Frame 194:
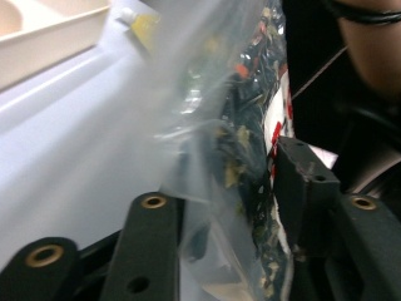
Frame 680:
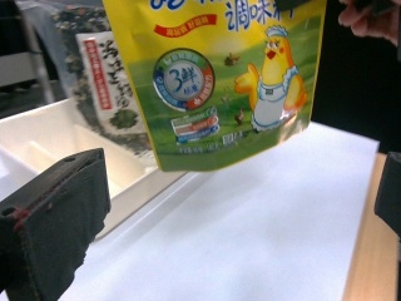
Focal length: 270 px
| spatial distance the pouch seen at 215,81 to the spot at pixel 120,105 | 16.3 centimetres |
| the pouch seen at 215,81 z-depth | 20.6 centimetres |
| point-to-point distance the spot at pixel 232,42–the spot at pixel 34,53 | 187.9 centimetres |
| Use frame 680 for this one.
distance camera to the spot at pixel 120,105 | 33.0 centimetres |
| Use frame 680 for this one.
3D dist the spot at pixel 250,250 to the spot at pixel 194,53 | 19.9 centimetres |
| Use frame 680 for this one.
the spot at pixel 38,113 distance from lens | 31.9 centimetres |
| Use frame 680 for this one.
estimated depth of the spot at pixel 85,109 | 33.6 centimetres |
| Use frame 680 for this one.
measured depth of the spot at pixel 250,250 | 27.8 centimetres |
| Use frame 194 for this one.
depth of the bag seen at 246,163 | 9.4 centimetres |
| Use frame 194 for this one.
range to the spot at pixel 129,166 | 21.7 centimetres |
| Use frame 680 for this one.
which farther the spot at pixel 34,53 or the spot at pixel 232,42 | The spot at pixel 34,53 |
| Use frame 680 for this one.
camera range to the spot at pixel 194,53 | 19.4 centimetres |
